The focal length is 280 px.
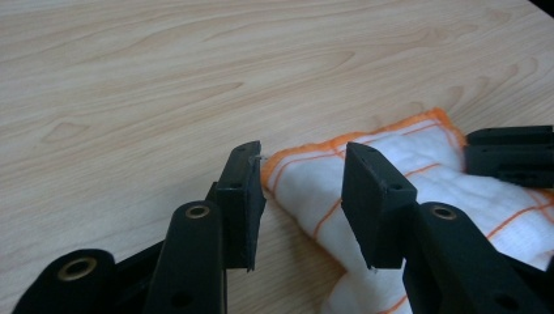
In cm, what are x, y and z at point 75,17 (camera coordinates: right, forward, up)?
(-13.8, 19.2, 9.5)

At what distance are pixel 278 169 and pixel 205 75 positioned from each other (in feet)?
0.280

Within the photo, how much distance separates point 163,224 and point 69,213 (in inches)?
1.64

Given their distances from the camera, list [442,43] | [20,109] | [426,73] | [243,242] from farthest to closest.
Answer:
[442,43] → [426,73] → [20,109] → [243,242]

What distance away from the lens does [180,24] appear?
20.7 centimetres

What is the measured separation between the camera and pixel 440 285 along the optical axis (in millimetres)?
56

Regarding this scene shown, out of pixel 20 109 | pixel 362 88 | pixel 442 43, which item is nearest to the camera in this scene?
pixel 20 109

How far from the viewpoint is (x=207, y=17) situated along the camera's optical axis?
0.217m

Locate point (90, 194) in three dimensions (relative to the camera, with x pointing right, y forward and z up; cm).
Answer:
(-8.9, 13.4, -1.8)

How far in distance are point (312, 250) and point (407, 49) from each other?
19.5cm

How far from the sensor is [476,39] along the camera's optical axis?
0.270m

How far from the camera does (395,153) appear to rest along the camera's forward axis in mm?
168

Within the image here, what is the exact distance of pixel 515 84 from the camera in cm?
24.2

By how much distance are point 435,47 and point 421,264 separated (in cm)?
24.3

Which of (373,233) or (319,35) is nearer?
(373,233)

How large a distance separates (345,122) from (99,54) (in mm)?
163

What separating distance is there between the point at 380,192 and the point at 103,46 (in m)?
0.195

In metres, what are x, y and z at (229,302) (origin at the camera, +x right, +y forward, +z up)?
(-0.020, 0.121, -0.062)

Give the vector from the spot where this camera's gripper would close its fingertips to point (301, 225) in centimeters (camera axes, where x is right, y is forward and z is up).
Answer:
(0.2, 2.7, -2.6)

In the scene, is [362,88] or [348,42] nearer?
[362,88]

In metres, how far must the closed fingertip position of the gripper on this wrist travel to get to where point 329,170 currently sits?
0.025

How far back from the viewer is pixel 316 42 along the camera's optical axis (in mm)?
223

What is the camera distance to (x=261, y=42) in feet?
0.695

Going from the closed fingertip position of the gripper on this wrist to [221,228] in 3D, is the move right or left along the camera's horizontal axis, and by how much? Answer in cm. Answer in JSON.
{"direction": "left", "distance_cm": 2.2}

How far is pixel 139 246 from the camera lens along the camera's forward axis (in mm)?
126

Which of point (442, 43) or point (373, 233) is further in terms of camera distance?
point (442, 43)

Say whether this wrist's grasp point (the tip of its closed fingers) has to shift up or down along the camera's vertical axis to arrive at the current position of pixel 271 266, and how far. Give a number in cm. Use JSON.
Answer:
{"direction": "down", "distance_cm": 4.3}
